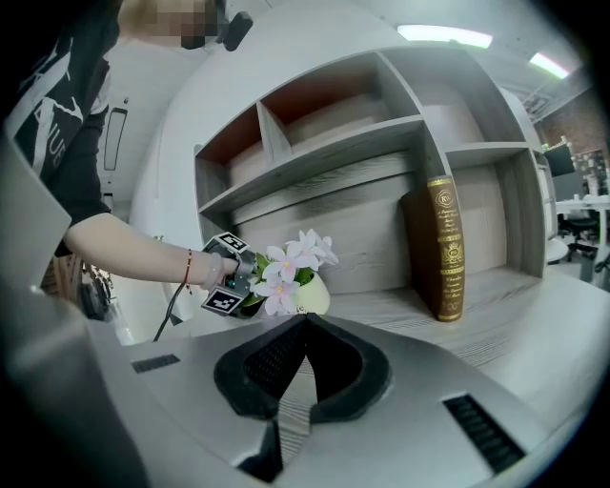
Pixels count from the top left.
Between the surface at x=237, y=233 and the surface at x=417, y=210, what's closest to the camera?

the surface at x=417, y=210

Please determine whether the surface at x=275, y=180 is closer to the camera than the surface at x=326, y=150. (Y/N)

N

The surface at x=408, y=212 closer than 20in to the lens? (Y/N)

Y

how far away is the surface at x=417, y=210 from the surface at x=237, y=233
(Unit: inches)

20.2in

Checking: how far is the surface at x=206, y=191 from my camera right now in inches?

17.0in

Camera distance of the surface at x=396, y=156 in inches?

10.0in

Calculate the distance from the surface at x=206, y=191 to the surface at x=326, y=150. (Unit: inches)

17.1in

